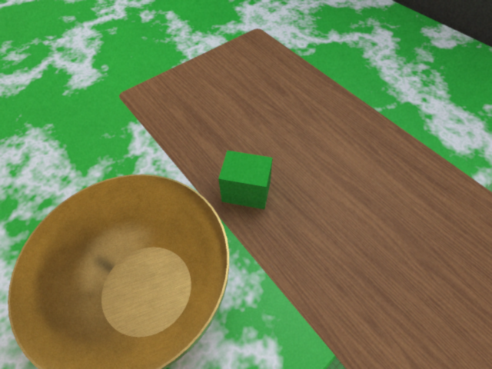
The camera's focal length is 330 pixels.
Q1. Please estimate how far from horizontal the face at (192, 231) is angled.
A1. Approximately 54 deg.

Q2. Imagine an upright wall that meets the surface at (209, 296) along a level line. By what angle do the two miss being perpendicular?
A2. Approximately 53 deg.

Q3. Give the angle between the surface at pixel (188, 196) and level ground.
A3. Approximately 82 deg.

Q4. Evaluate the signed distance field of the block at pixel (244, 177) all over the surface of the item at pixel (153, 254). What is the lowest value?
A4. Approximately 0.041 meters.

